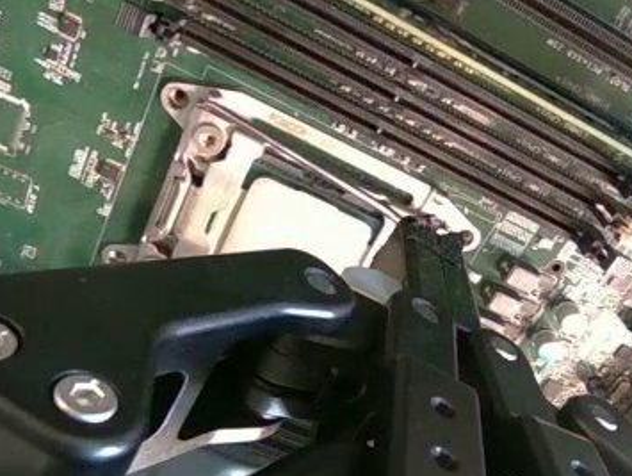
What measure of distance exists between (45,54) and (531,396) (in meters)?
0.160

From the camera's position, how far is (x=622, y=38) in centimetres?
18.7

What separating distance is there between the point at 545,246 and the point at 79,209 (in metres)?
0.145

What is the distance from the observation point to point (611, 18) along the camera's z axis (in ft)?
0.620

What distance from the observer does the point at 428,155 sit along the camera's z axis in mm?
205

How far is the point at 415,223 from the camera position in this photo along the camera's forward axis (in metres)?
0.163

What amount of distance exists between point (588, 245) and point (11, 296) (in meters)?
0.168

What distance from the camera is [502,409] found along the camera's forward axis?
104 mm

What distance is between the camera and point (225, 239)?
21.4 centimetres

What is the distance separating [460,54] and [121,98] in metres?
0.095

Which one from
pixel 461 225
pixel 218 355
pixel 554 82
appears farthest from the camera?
pixel 461 225

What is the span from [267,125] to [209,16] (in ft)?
0.105

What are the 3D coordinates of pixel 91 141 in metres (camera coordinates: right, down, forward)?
(-0.065, -0.027, 0.212)

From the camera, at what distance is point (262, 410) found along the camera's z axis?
0.107m

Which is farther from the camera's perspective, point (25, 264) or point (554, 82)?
point (25, 264)

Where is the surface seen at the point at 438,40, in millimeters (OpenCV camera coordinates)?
(33, -52, 189)

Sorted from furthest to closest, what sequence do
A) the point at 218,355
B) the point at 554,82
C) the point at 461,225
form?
the point at 461,225
the point at 554,82
the point at 218,355

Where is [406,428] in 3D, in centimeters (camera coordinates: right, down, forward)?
(1.1, 2.3, 8.3)

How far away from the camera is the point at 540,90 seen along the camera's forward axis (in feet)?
0.635

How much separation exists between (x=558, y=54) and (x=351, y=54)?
57mm

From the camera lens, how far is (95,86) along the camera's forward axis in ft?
0.674

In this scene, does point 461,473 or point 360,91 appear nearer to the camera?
point 461,473

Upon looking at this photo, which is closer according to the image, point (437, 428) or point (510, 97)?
point (437, 428)
